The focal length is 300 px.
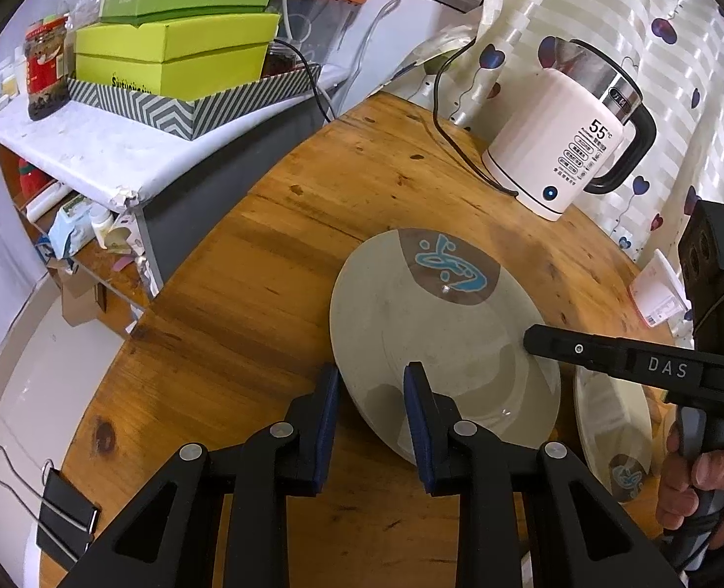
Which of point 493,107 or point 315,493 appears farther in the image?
point 493,107

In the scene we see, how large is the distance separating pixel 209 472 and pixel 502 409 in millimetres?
143

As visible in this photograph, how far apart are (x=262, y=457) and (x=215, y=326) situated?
0.267 feet

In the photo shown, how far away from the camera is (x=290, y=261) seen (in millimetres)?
166

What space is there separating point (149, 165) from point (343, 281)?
18.0 centimetres

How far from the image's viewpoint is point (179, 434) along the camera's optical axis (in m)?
0.099

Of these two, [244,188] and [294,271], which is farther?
[244,188]

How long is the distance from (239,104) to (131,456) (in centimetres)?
28.3

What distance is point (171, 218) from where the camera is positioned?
0.241 metres

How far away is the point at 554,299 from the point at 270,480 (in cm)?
27.2

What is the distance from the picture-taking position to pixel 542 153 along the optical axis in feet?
0.944

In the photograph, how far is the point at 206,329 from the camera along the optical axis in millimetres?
128

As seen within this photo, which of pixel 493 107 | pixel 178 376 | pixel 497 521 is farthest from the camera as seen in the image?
pixel 493 107

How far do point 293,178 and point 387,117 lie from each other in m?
0.217

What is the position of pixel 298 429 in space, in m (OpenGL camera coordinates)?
(-0.019, -0.040, -0.081)

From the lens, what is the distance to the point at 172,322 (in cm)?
12.3

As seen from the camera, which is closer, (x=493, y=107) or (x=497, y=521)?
(x=497, y=521)

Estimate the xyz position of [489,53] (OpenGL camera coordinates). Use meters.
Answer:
(0.200, 0.384, -0.335)

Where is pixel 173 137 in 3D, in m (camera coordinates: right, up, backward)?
(-0.163, 0.134, -0.197)

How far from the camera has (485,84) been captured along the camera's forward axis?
0.380 metres

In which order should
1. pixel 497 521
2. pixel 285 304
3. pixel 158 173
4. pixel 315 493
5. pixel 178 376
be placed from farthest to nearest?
pixel 158 173 → pixel 285 304 → pixel 178 376 → pixel 315 493 → pixel 497 521

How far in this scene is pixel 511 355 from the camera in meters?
0.166

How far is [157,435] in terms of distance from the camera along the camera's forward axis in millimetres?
94
